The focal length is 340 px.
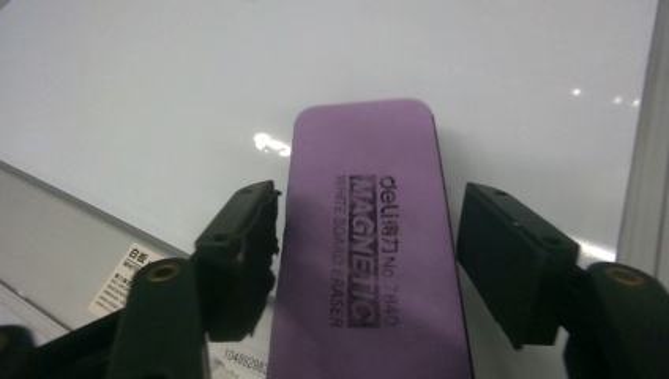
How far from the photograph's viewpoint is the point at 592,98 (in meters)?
0.14

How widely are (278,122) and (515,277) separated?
13.0cm

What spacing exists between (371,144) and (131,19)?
0.23 metres

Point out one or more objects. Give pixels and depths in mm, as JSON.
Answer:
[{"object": "purple magnetic whiteboard eraser", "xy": [363, 237], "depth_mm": 86}]

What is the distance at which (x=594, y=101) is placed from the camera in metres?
0.14

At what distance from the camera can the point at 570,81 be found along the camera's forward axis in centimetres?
15.0

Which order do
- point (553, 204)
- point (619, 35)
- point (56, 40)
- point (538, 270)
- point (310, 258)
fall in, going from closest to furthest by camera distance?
point (538, 270), point (310, 258), point (553, 204), point (619, 35), point (56, 40)

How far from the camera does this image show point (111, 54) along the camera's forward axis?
221mm

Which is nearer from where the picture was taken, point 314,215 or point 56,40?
point 314,215

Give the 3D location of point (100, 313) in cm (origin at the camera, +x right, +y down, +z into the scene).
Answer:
(-9.5, 5.1, 13.9)

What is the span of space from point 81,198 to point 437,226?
180 mm

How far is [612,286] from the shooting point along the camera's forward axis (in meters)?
0.06

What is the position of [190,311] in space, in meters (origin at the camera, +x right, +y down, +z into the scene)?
(-0.023, 0.020, 0.054)

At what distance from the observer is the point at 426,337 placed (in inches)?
2.93

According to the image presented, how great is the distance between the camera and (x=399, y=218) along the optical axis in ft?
0.28

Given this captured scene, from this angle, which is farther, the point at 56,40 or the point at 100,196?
the point at 56,40

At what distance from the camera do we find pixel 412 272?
0.265 feet

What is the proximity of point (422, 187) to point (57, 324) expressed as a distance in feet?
0.53
